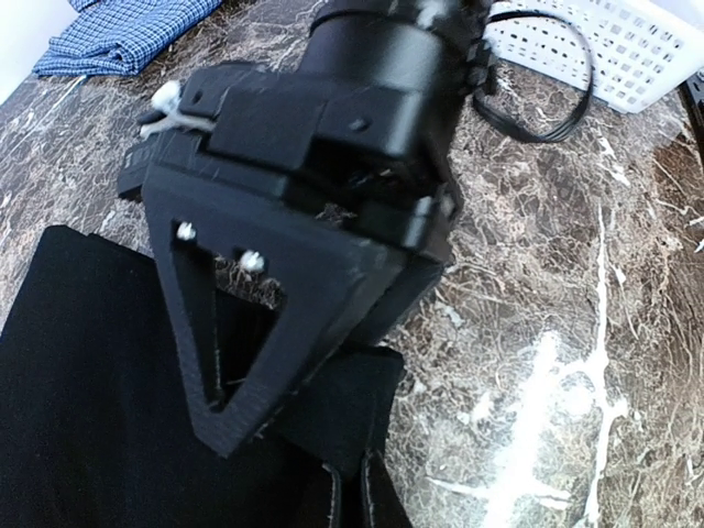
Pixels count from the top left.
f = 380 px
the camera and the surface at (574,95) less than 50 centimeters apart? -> Yes.
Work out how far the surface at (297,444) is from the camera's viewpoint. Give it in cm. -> 12.4 centimeters.
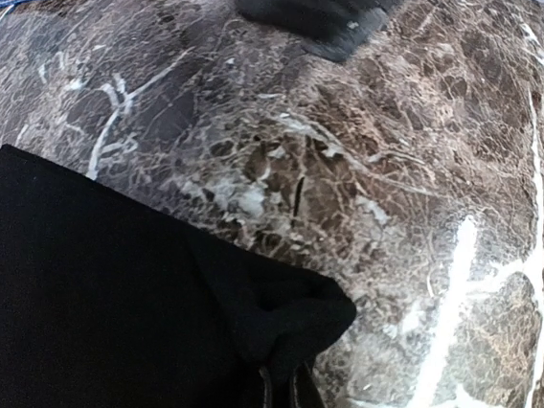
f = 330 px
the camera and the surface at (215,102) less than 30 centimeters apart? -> Yes.
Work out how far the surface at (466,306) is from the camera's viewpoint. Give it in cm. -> 11.3 centimeters.
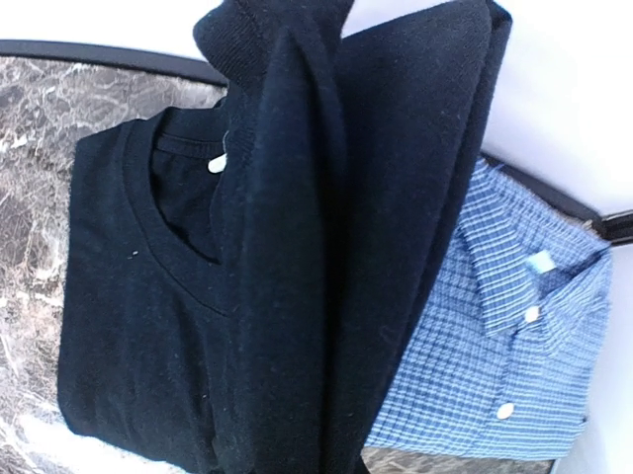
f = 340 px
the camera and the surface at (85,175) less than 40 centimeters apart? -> Yes.
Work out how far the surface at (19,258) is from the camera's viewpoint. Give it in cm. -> 20.7 centimeters.
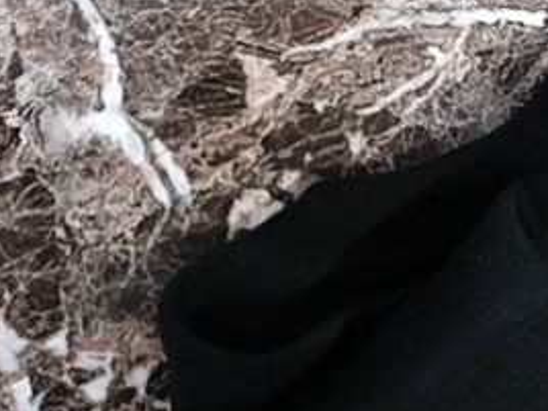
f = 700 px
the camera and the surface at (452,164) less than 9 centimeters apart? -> No.
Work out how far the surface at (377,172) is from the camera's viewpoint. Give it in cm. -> 18.4 centimeters.
